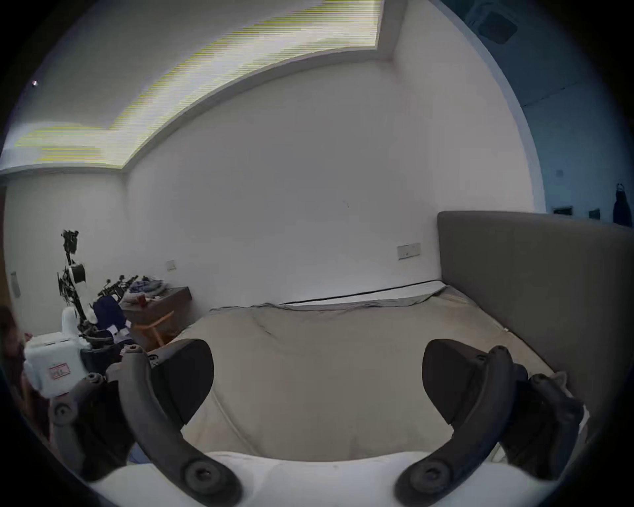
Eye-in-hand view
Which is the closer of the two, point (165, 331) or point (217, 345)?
Point (217, 345)
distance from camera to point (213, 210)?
54.9 in
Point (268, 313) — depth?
52.1 in
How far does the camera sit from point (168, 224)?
58.6 in
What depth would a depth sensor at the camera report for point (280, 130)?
47.0 in
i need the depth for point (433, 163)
42.3 in
